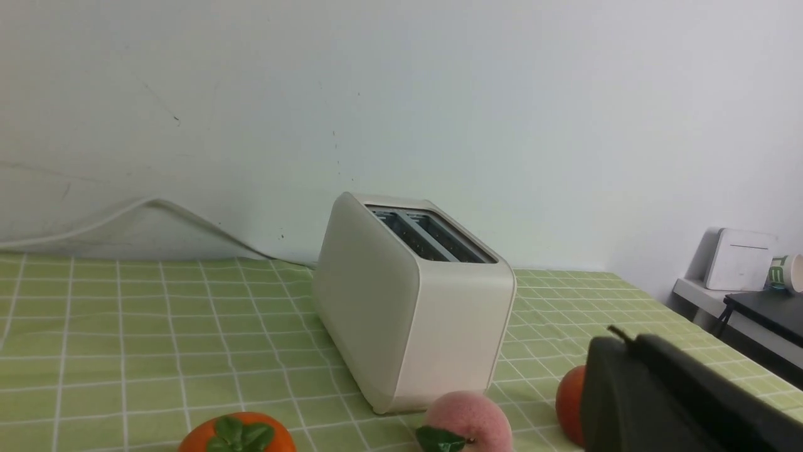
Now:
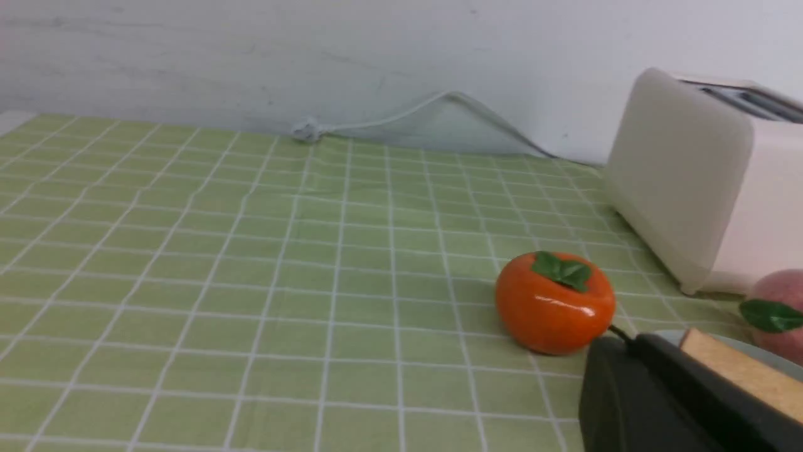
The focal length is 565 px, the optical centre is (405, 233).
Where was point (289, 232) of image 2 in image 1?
out of view
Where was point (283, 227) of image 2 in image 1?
out of view
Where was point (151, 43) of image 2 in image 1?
out of view
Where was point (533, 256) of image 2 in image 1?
[213, 426]
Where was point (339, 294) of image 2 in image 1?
out of view
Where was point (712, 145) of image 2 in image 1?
[387, 284]
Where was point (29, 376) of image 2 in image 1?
out of view
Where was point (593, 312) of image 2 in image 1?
out of view
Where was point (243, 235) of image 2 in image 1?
out of view
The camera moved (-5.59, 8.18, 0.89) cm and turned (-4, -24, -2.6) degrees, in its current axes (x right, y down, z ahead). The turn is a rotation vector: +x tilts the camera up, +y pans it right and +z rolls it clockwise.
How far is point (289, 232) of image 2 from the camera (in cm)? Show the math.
In image 1: out of view, so can't triangulate
Depth ≈ 49.1 cm
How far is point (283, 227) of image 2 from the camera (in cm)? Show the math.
In image 1: out of view, so can't triangulate
Depth ≈ 49.6 cm
